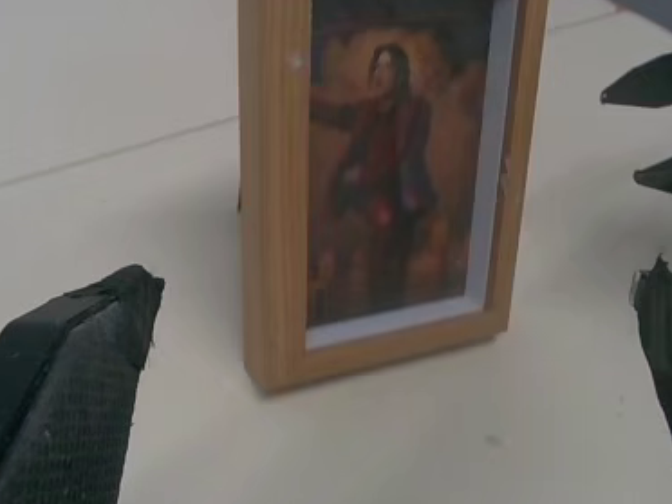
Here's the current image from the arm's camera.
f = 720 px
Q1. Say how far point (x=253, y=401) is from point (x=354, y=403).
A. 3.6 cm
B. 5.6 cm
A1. A

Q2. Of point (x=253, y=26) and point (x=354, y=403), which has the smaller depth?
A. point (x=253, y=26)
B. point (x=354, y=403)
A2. A

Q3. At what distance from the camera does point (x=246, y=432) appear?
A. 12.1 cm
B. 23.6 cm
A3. B

